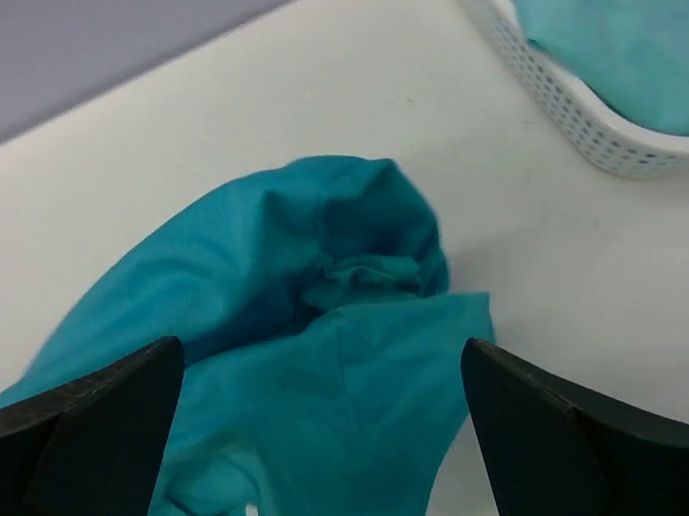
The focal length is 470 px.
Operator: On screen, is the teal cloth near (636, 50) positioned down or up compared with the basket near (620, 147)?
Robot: up
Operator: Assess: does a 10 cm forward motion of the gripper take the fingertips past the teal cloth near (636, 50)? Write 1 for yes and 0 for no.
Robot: 0
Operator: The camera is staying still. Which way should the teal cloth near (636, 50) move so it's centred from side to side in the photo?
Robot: left
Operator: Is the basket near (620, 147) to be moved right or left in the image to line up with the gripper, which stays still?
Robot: left
